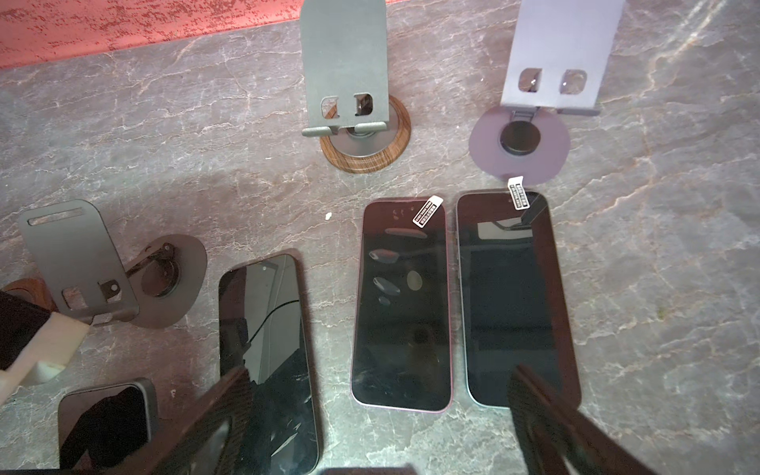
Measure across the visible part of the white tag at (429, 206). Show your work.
True size ≈ 3.0 cm
Edge pixels: (416, 224), (438, 196)
Size in the image = √((438 - 416)² + (224 - 196)²) = 36 px
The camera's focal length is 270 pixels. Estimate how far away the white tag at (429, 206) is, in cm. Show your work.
Distance = focal length · true size / size in the image = 270 · 3.0 / 36 = 22.5 cm
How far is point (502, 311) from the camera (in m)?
0.191
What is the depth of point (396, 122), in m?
0.264
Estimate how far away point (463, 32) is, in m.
0.308
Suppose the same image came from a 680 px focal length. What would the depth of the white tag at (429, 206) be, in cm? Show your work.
Distance = focal length · true size / size in the image = 680 · 3.0 / 36 = 56.7 cm
